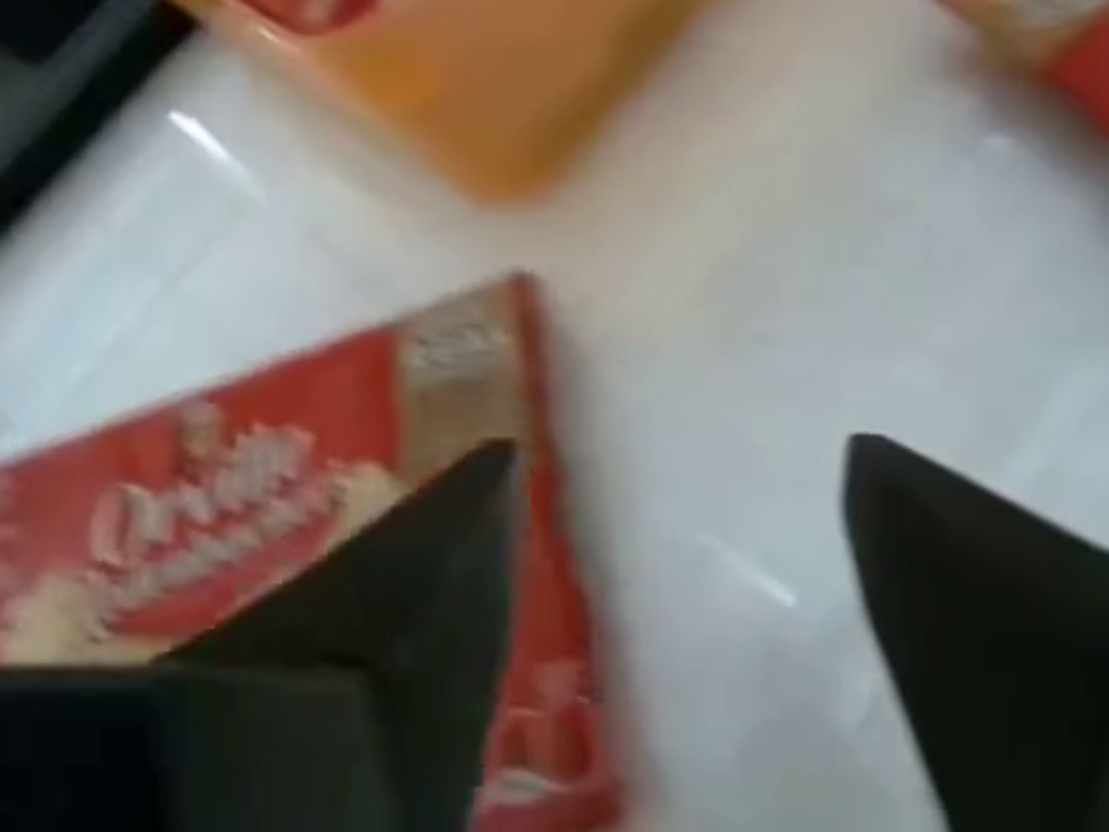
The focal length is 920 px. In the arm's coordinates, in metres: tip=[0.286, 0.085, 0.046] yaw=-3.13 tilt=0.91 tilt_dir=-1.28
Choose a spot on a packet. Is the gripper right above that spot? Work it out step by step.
Packet: pixel (150, 523)
Spot straight below the gripper: (781, 601)
Gap right in the picture ≈ -0.130 m
Gap up in the picture ≈ 0.024 m
Picture right, in the arm's axes = (cos(yaw), sin(yaw)) = (cos(-3.13), sin(-3.13)) = (-1.000, -0.012)
Picture up, in the arm's axes = (-sin(yaw), cos(yaw)) = (0.012, -1.000)
Move = gap right × picture right + gap up × picture up = -0.130 × (-1.000, -0.012) + 0.024 × (0.012, -1.000) = (0.130, -0.022) m
Target = tip + move = (0.286, 0.085) + (0.130, -0.022) = (0.416, 0.063) m
Distance to move = √(0.130² + (-0.022)²) = 0.132 m
Lined up (within 0.02 m)? 0.132 ≥ 0.02, so no
